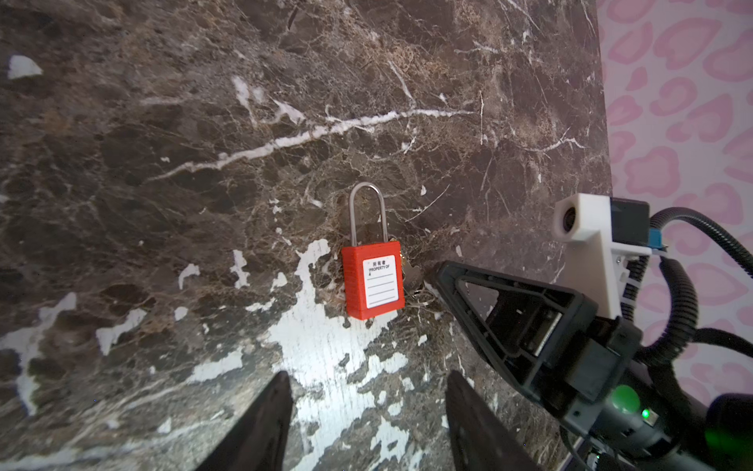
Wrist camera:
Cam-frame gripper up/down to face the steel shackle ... up
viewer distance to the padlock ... 176 mm
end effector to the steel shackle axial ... 122 mm
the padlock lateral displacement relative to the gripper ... right by 6 mm
